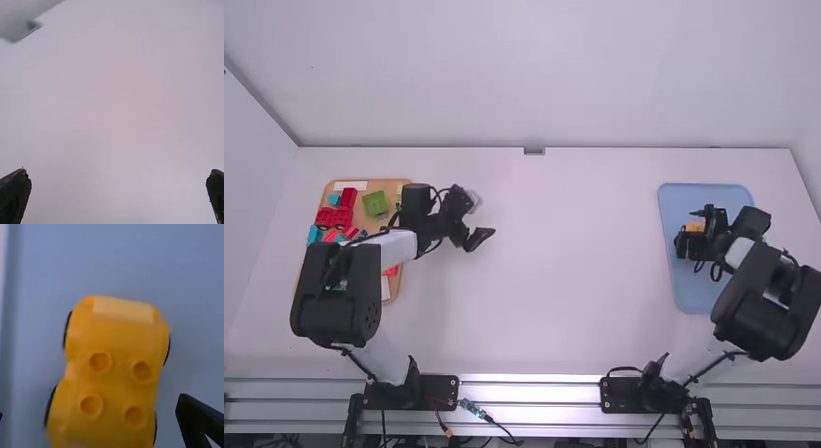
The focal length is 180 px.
### How far is the yellow taxi near 116,341 displaced sideways from the gripper fingers? Use cm.
1.1 cm right

### From where this photo was taken, how far away is the yellow taxi near 116,341?
[A] 7.4 cm
[B] 5.3 cm
[C] 3.8 cm
[D] 2.7 cm
[A]

